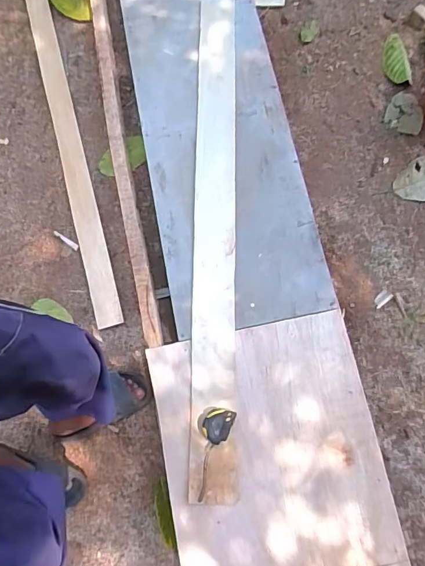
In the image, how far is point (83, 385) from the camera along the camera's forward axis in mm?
662

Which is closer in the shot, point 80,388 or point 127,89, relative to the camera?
point 80,388

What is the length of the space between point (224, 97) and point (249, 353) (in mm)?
689

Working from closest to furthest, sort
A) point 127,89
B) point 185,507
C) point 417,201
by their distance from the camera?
1. point 185,507
2. point 417,201
3. point 127,89

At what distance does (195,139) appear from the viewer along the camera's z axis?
3.861 feet

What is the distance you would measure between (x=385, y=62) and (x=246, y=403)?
1.098 m

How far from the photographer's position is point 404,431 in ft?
3.240

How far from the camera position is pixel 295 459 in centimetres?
91.1

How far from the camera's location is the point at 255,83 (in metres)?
1.222

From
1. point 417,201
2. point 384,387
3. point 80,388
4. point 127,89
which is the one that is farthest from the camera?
point 127,89

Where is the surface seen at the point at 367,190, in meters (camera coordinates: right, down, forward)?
(0.437, -0.258, 1.178)

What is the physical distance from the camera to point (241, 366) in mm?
992

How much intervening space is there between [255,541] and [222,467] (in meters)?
0.171

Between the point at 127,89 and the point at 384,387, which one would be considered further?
the point at 127,89

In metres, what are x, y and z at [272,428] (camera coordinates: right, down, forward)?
(0.139, 0.337, 0.935)

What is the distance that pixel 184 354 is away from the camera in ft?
3.302

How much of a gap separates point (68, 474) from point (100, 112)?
3.306 feet

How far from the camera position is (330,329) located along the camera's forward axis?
0.996m

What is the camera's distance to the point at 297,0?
140.4 cm

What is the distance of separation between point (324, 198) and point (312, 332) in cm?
40.9

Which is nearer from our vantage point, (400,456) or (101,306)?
(400,456)

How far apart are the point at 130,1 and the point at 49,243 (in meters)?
0.789

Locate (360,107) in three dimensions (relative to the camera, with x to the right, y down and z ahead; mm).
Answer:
(443, -520, 1266)
